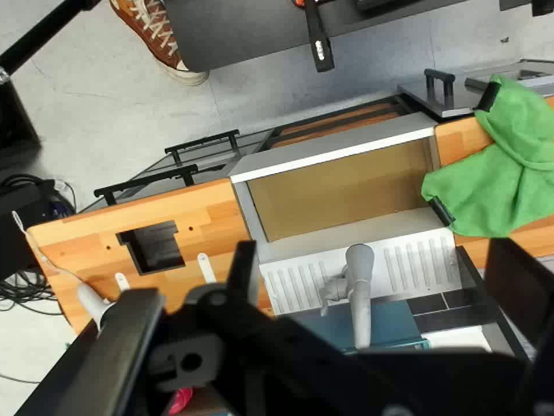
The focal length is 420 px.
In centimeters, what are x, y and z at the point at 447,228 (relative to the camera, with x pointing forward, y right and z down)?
(66.3, 27.3, 3.3)

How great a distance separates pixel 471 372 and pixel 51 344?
194.3 centimetres

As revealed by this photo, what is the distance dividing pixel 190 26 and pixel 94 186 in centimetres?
97.3

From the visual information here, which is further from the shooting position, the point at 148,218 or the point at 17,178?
the point at 17,178

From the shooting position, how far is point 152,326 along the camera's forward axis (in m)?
0.102

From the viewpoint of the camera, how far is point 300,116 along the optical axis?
4.024 ft

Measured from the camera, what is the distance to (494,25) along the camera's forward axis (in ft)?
3.457

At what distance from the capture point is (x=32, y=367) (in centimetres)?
178.5

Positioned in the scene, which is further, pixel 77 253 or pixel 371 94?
pixel 371 94

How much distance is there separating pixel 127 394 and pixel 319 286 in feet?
2.248

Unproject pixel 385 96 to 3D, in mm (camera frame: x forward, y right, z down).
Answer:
(1159, 300, -310)

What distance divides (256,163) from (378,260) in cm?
27.1

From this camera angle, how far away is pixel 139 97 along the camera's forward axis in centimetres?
129.8

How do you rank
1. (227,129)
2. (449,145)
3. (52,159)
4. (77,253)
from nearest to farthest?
(449,145), (77,253), (227,129), (52,159)

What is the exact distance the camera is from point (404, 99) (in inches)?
39.80

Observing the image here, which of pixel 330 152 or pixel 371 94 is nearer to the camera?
pixel 330 152

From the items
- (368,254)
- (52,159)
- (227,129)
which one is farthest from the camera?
(52,159)

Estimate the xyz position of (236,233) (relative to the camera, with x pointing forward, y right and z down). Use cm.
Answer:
(74.0, -7.0, 4.5)

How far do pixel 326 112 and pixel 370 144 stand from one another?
1.894ft

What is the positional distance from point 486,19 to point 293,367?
1220mm

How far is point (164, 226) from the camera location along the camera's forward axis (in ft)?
2.508

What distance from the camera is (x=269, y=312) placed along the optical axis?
2.582ft

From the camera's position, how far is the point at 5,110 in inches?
53.57
